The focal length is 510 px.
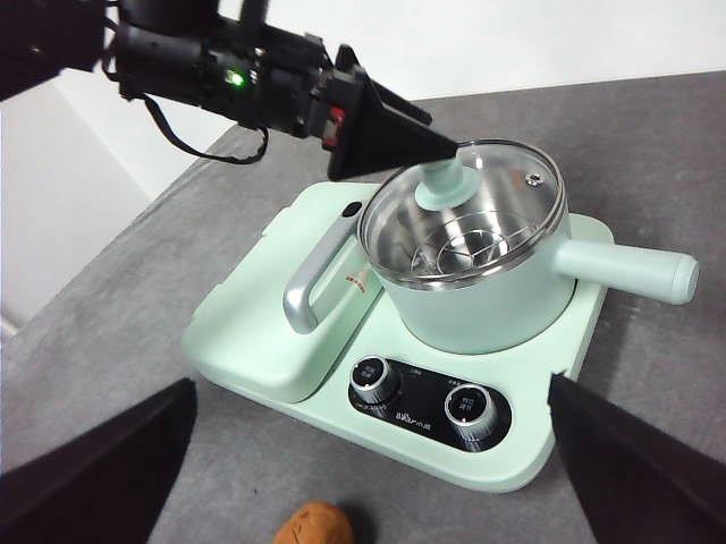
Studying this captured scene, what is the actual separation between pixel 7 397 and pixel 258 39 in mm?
671

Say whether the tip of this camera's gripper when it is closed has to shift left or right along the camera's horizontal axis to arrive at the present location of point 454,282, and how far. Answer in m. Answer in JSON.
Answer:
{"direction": "right", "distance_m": 0.054}

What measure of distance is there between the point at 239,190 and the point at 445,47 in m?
0.403

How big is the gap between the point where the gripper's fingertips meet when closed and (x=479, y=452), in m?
0.247

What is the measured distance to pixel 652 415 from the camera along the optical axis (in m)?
0.370

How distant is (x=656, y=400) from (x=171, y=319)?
566 mm

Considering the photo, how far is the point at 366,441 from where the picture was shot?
38.9 centimetres

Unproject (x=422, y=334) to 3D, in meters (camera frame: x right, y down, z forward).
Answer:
(0.041, 0.052, 0.412)

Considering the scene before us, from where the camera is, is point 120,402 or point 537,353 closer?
point 537,353

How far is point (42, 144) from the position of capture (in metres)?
1.347

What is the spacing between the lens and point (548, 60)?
704mm

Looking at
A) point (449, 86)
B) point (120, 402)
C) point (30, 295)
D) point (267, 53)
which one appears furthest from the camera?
point (30, 295)

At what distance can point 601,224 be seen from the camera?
17.29 inches

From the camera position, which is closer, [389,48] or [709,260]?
[709,260]

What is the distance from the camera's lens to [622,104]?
633 millimetres

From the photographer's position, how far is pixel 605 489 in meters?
0.097

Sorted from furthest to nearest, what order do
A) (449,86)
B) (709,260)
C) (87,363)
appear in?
1. (449,86)
2. (87,363)
3. (709,260)

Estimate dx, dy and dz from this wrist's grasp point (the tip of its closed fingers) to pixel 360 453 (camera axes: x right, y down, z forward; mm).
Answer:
(-11, 128, 316)

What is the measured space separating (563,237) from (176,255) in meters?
0.624

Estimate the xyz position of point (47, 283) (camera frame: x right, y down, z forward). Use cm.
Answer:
(-91.4, 3.8, 144.5)

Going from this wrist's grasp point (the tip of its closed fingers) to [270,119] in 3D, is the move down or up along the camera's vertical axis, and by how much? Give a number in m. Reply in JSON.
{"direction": "up", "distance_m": 0.123}

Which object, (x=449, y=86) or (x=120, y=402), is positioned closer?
(x=120, y=402)

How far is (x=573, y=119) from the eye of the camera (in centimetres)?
65.0

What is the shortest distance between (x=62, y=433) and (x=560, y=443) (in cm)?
65.5

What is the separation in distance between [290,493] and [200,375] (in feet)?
0.676

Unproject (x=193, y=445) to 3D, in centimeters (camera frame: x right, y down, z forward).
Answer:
(-18.0, 17.7, 51.6)

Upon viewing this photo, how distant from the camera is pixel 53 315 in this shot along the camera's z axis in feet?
2.660
